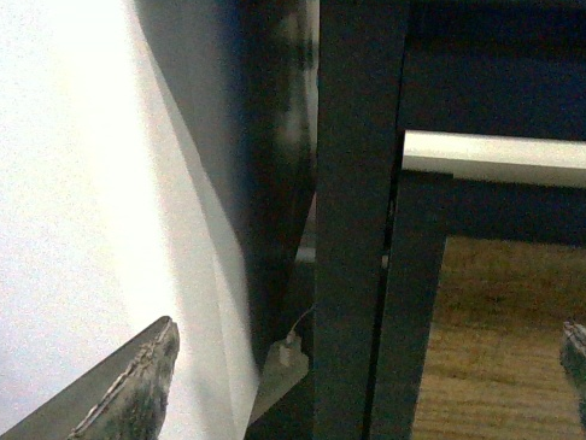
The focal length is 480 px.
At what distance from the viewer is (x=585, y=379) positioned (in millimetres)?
87

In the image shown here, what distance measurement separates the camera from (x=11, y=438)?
6.8 cm

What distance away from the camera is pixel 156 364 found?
8.9 cm

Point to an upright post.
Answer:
(358,182)

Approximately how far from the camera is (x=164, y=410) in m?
0.095

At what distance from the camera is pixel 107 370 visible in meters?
0.081

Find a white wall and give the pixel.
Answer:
(50,182)
